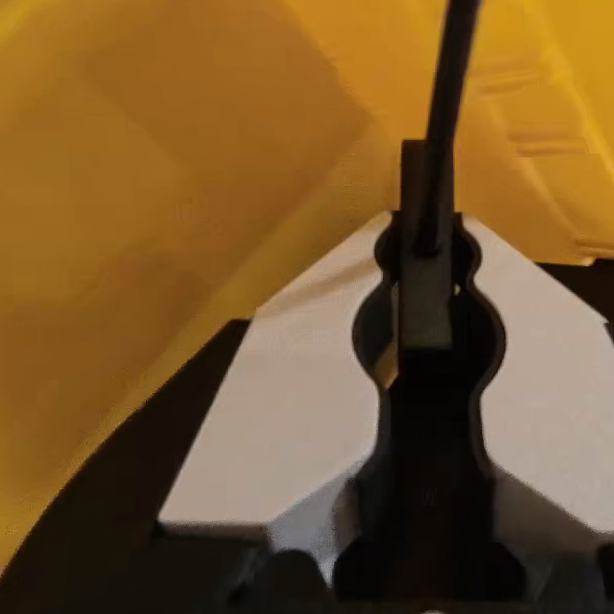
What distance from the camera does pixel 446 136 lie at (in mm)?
99

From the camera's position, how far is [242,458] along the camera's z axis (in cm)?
7.6

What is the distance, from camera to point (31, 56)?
4.18 inches

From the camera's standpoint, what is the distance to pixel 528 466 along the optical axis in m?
0.067

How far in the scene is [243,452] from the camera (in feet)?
0.253
